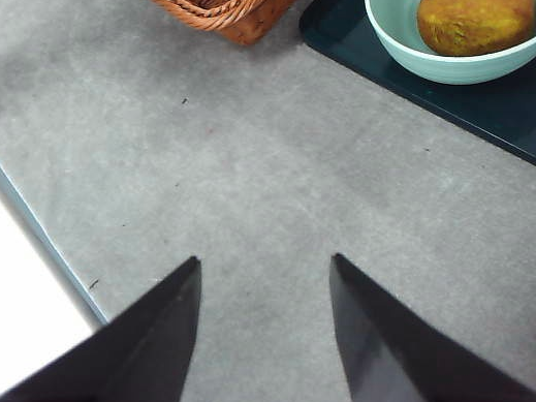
Alignment to the bowl seen at column 410, row 27, two components please: lateral and vertical. Measure in m.
right: 0.103 m, up: 0.040 m

What's the range from the camera to the bowl seen at column 410, row 27? Measure in m.
approximately 0.328 m

